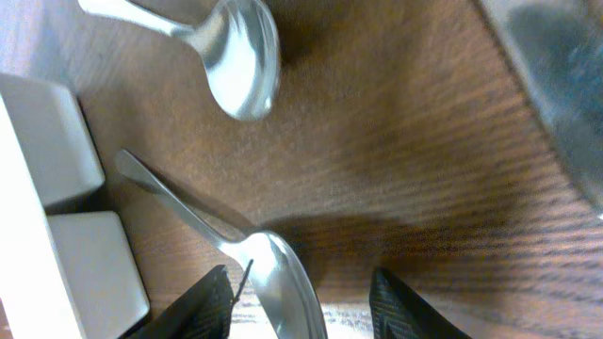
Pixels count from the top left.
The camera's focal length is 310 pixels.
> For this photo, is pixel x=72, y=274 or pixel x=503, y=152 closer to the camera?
Pixel x=503, y=152.
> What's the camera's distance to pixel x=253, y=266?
13.5 cm.
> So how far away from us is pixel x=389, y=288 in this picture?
7.6 cm.
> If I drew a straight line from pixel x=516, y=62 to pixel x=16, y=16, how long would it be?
41.6 cm.
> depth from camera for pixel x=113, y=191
22.9 cm.
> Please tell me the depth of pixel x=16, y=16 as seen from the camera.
29.7 cm.
